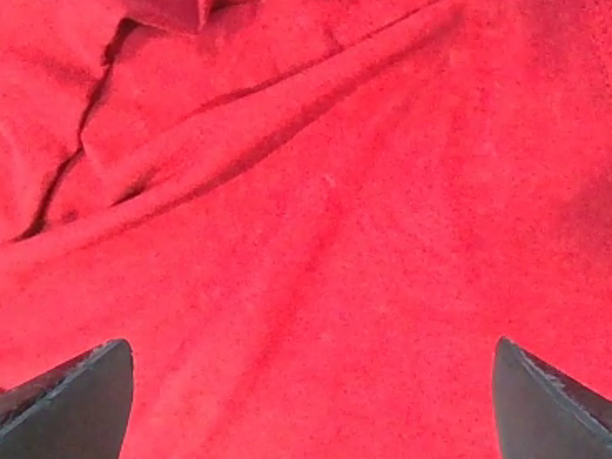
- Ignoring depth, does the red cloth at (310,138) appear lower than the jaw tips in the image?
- no
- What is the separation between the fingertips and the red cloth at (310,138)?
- 115 mm
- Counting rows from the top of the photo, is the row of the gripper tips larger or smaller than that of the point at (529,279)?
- larger
